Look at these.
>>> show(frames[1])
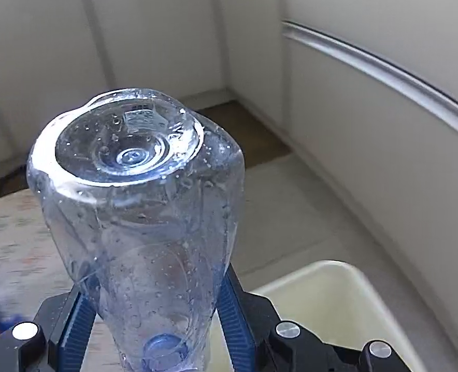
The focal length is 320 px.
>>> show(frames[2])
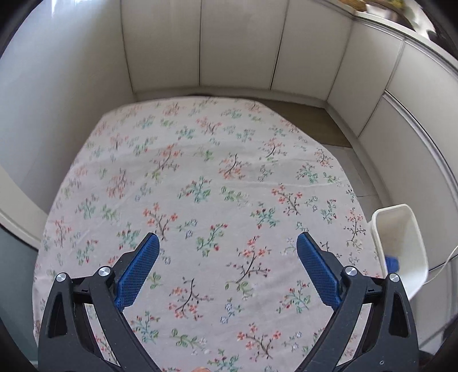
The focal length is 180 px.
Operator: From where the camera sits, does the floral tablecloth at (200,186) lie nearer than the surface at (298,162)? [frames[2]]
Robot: yes
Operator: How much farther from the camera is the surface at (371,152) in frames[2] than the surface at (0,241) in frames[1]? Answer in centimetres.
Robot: 21.9 centimetres
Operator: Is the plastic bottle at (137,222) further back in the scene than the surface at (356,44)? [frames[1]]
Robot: no
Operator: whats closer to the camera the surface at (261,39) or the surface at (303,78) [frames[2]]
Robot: the surface at (261,39)
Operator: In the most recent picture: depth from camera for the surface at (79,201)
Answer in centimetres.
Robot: approx. 23.1 centimetres
